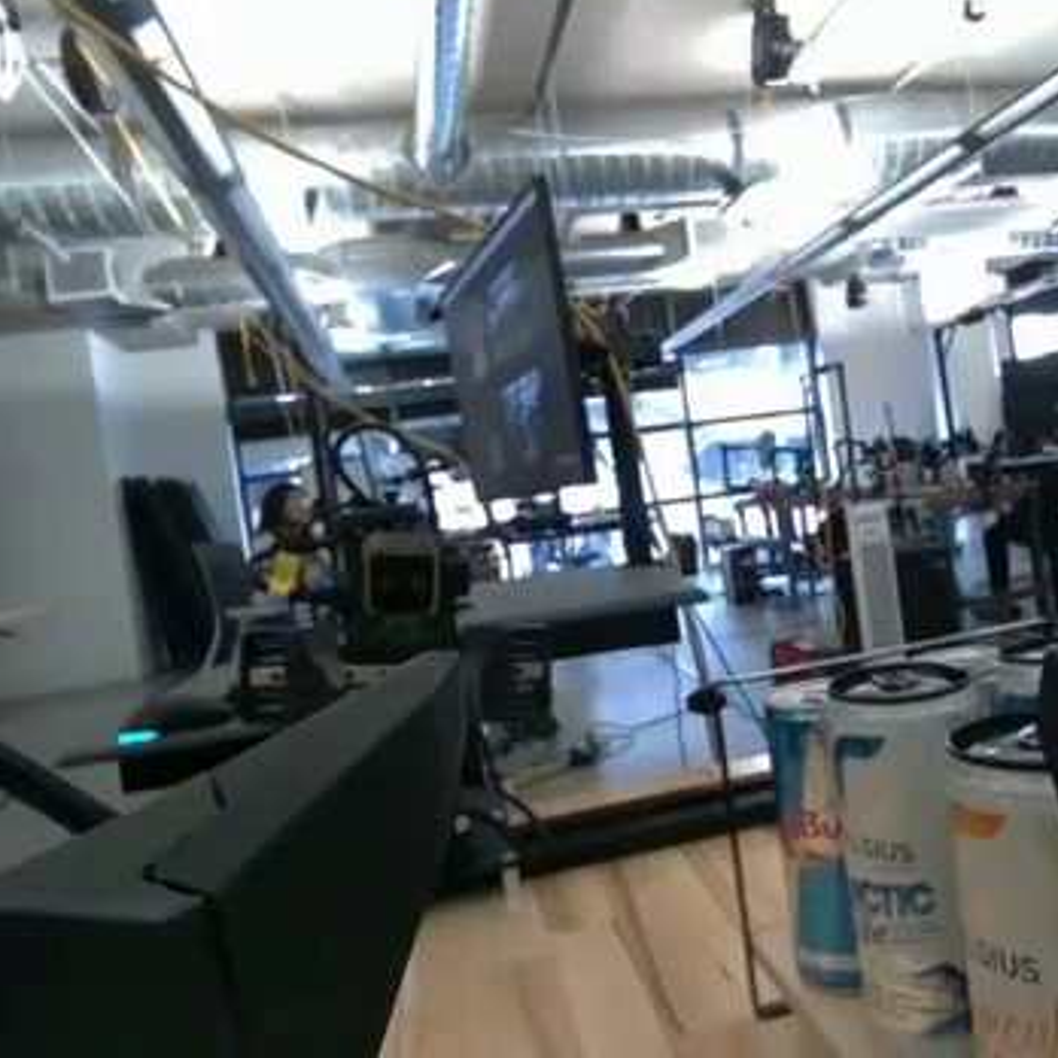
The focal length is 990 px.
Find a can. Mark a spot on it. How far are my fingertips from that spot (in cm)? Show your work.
Where the fingertips would meet: pixel (766, 685), depth ≈ 10.9 cm
Can: pixel (795, 703), depth ≈ 45.4 cm
Forward = object depth - fingertip depth = 45.4 - 10.9 = 34.5 cm
Right of the fingertips ≈ 4.7 cm
Down from the fingertips ≈ 6.7 cm
Total distance = √(forward² + right² + down²) = √(34.5² + 4.7² + 6.7²) = 35.5 cm
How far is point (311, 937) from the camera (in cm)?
6.9
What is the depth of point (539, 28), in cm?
367.6
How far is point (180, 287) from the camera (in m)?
4.808
